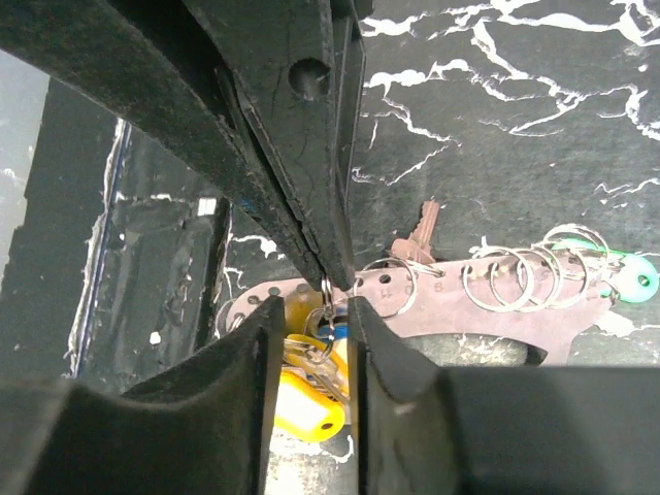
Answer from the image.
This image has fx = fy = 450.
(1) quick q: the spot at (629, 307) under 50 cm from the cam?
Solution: yes
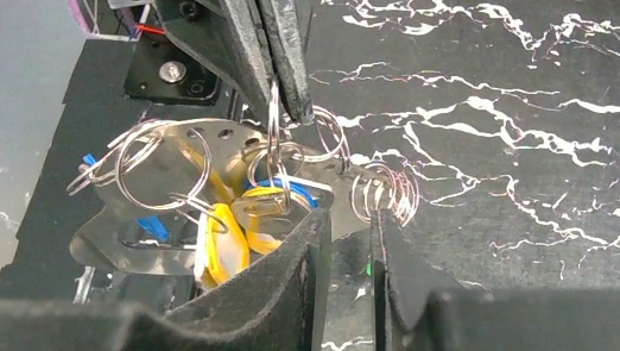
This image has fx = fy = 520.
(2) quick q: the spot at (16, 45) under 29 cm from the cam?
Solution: no
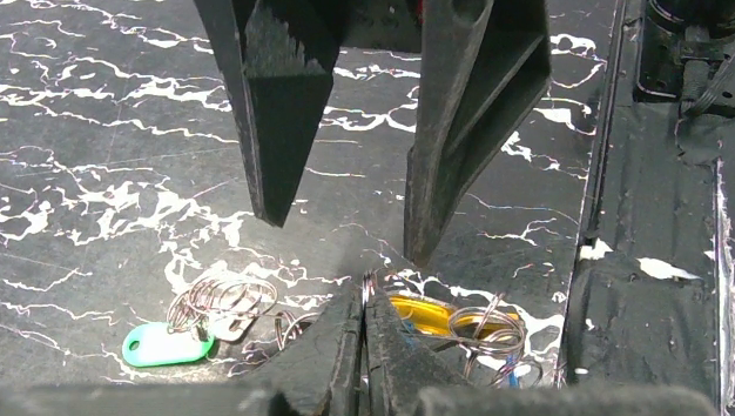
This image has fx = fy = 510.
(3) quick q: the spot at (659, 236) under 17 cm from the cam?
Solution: no
